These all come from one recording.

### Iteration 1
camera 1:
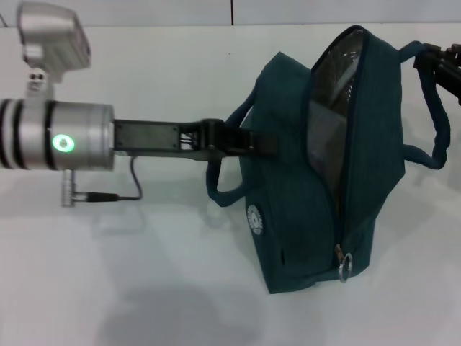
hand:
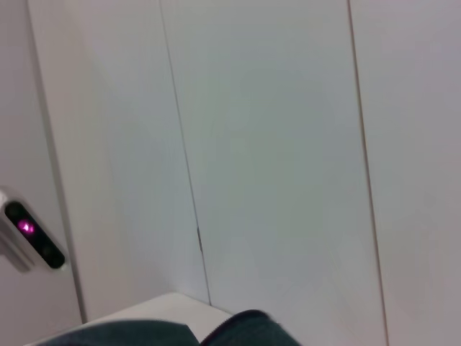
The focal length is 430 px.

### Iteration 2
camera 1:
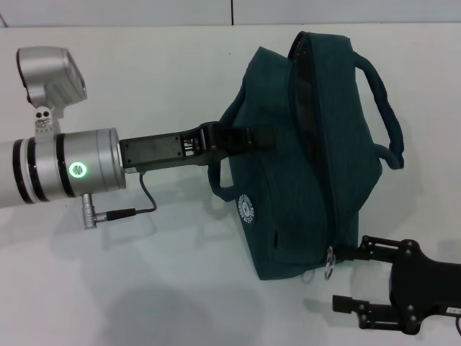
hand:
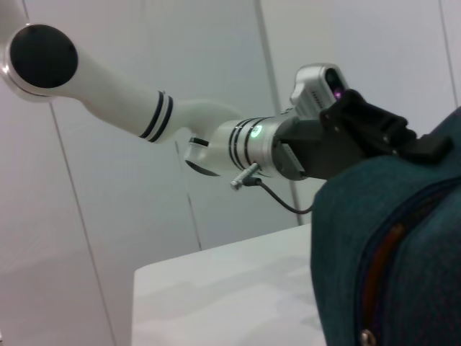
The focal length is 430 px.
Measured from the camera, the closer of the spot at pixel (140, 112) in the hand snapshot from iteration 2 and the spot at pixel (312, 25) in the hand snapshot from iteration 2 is the spot at pixel (140, 112) in the hand snapshot from iteration 2.
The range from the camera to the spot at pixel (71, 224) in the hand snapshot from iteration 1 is 142.8 centimeters.
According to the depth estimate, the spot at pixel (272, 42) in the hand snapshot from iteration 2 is 143.1 centimeters from the camera.
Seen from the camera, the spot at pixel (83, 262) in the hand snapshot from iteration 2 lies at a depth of 145.5 centimeters.
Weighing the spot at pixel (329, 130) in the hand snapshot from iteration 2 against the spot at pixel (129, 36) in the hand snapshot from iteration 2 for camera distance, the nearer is the spot at pixel (329, 130) in the hand snapshot from iteration 2.
